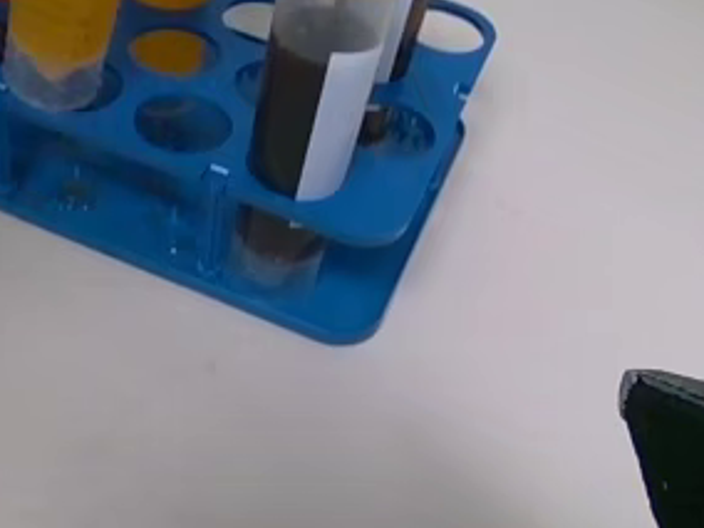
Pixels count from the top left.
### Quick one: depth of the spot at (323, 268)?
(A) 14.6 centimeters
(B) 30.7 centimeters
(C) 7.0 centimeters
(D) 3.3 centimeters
(B) 30.7 centimeters

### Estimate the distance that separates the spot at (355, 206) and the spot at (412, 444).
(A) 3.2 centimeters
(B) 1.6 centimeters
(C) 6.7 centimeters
(C) 6.7 centimeters

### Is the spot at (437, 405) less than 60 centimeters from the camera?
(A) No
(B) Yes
(B) Yes

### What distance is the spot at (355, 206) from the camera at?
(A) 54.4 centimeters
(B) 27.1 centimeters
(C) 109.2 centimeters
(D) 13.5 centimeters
(B) 27.1 centimeters

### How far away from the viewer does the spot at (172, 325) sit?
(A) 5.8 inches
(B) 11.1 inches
(B) 11.1 inches

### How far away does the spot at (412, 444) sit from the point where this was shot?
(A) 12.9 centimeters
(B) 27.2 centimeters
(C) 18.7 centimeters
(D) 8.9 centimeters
(B) 27.2 centimeters

